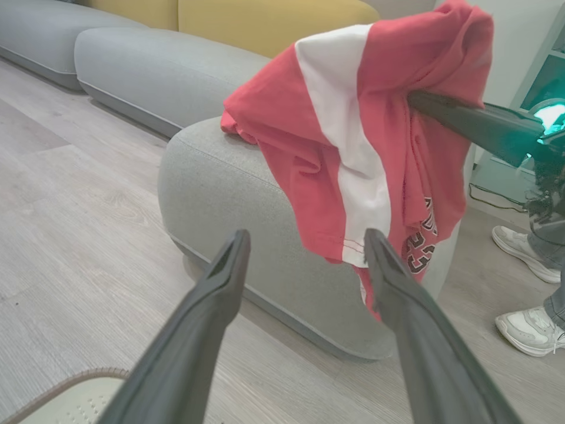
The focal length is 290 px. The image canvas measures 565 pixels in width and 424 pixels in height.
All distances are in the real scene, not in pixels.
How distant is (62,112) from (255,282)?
4.652 feet

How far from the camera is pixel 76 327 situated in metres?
0.602

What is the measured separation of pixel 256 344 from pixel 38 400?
354mm

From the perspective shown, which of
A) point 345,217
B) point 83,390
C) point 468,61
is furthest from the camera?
point 83,390

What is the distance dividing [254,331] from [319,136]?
562 mm

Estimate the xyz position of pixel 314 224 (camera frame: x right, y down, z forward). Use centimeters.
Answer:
(2.5, 0.9, 22.7)

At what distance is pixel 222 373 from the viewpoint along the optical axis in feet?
1.847

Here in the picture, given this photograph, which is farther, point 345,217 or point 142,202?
point 142,202

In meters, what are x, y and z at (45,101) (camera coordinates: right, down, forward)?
(-1.170, -0.547, 1.476)

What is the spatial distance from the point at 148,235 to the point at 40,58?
4.888ft

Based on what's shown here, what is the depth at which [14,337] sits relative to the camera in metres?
0.567

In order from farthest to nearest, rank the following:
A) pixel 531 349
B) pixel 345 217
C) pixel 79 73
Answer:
pixel 79 73
pixel 531 349
pixel 345 217

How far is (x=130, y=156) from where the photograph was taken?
3.818 ft

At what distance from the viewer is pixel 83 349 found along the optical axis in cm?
56.8

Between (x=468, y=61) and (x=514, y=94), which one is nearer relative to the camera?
(x=468, y=61)

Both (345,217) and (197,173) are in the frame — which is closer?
(345,217)

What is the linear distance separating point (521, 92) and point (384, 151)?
1613 millimetres

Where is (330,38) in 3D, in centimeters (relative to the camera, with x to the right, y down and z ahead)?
(2.5, -9.4, 14.9)

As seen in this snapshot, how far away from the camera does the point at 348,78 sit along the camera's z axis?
0.159 m

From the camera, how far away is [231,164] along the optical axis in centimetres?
52.2

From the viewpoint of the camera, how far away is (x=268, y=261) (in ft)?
1.720

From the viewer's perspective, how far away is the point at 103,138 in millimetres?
1258

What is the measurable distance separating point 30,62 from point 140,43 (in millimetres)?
973
